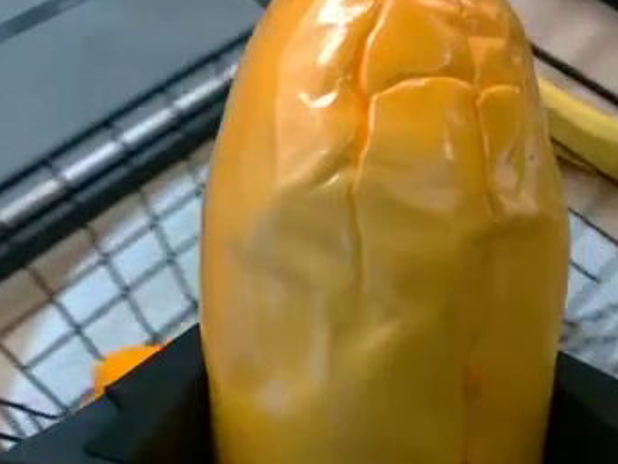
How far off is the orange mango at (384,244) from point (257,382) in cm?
2.4 cm.
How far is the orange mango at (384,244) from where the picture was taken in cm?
6.4 cm.
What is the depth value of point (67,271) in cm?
33.7 cm.
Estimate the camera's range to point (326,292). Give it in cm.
6.6 cm.
